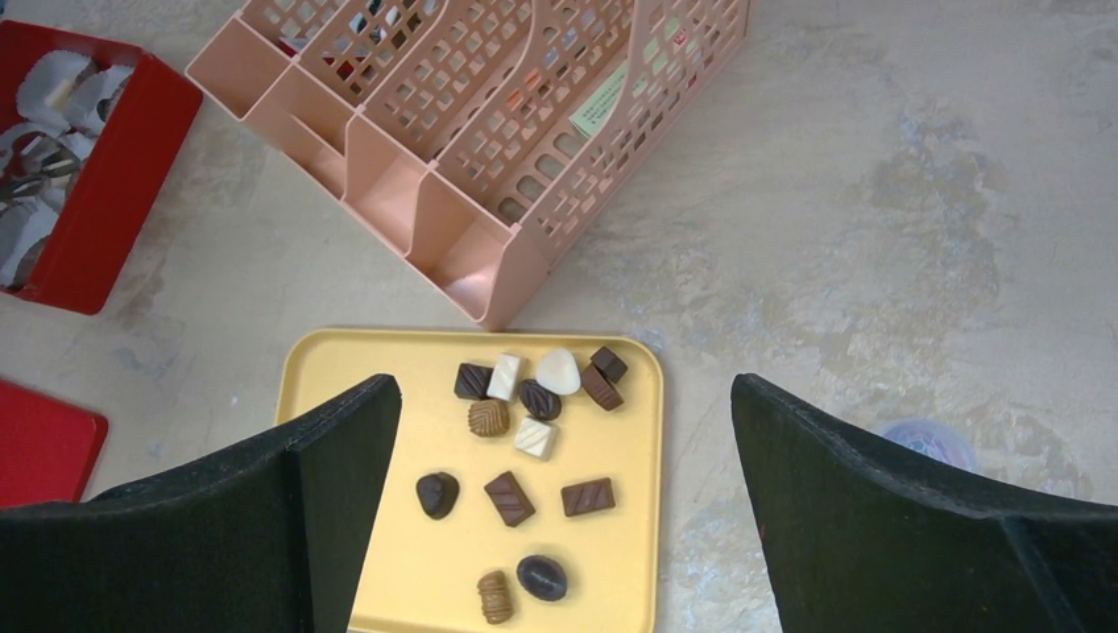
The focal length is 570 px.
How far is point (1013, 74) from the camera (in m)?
0.414
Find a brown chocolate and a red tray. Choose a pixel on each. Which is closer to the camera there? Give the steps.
Brown chocolate: pixel (603, 394), depth: about 39.8 cm
Red tray: pixel (75, 271), depth: about 50.2 cm
Compare the depths: 39.8 < 50.2
Answer: brown chocolate
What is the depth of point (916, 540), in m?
0.071
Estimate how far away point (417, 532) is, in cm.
42.4
